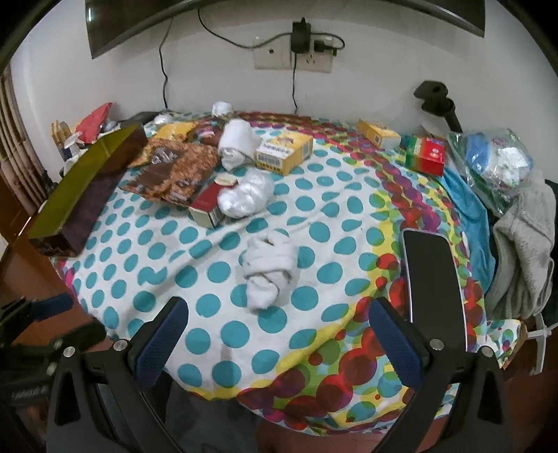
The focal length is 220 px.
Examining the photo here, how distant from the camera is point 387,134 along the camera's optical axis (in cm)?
33.4

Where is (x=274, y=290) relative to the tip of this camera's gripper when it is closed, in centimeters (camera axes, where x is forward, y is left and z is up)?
(3.7, 0.4, -0.6)

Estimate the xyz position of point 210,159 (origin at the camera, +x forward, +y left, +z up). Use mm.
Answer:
(289, 99, 114)

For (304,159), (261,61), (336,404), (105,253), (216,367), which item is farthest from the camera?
(261,61)

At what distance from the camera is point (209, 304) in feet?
0.601

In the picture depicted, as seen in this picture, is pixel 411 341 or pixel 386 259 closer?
pixel 411 341

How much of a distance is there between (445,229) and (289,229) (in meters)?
0.212

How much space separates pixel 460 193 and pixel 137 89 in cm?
89.8

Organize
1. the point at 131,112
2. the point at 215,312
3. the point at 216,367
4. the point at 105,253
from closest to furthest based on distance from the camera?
the point at 216,367 → the point at 215,312 → the point at 105,253 → the point at 131,112

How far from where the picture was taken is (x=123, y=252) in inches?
8.64

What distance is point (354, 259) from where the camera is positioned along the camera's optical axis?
0.206 meters

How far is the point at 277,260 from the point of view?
0.170 metres

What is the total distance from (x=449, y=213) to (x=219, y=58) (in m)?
0.570

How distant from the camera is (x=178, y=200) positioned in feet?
0.782

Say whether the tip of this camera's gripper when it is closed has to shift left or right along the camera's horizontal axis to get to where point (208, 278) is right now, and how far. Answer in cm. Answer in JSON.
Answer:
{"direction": "left", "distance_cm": 6.9}

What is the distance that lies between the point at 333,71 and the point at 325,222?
353mm

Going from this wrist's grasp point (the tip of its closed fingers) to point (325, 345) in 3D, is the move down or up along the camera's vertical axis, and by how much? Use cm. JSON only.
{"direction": "down", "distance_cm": 5.0}

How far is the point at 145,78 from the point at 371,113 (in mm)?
655

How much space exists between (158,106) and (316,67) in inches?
19.41

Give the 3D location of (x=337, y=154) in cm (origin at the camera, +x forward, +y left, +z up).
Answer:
(33.0, -9.8, 13.8)

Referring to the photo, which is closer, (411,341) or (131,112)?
(411,341)

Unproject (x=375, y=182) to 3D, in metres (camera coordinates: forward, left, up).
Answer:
(0.277, -0.139, 0.079)

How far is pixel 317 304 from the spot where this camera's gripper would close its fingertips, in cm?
6.5

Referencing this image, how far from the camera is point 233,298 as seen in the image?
0.186 metres

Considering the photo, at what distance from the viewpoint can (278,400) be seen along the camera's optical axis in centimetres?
13.0

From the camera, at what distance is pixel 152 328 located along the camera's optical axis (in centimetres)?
7.3

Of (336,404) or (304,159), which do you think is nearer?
(336,404)
